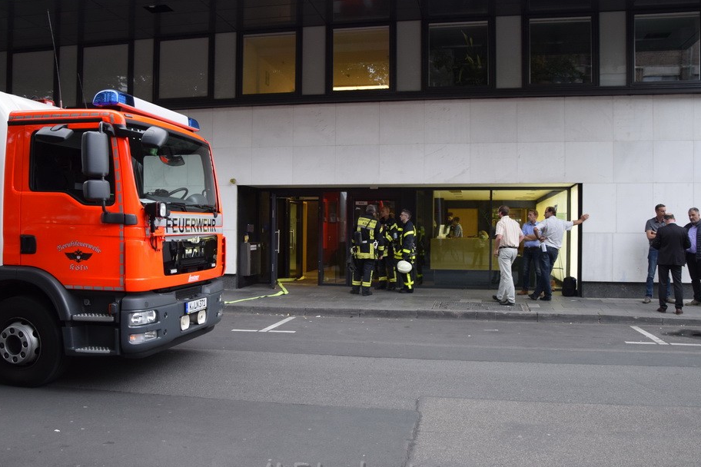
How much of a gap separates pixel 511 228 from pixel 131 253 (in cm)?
827

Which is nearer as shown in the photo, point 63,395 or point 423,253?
point 63,395

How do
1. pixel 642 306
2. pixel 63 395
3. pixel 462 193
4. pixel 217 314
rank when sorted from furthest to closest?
1. pixel 462 193
2. pixel 642 306
3. pixel 217 314
4. pixel 63 395

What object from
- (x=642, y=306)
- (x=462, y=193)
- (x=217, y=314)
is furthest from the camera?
(x=462, y=193)

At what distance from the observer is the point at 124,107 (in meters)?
5.89

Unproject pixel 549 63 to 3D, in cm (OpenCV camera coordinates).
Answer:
(461, -394, 1337)

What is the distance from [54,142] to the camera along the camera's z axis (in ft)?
18.6

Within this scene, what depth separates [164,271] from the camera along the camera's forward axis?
5.85 m

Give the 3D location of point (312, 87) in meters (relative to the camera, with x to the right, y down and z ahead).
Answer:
(-0.95, -3.64, 14.28)

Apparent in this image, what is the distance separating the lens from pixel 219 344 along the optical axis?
8.21 metres

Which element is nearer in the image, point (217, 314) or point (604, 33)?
point (217, 314)

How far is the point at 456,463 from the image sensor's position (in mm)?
4139

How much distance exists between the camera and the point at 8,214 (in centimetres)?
575

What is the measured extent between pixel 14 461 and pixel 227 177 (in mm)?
10835

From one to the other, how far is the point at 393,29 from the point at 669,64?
6.26 metres

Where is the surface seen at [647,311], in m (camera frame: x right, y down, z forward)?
(5.69, 1.50, 11.11)

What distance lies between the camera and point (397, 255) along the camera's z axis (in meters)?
13.7

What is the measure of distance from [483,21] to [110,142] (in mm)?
10667

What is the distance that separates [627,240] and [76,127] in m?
11.5

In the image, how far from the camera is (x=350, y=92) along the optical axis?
14.1 m

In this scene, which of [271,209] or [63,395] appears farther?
[271,209]

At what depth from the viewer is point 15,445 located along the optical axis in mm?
4372

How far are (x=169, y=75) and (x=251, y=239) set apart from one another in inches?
189
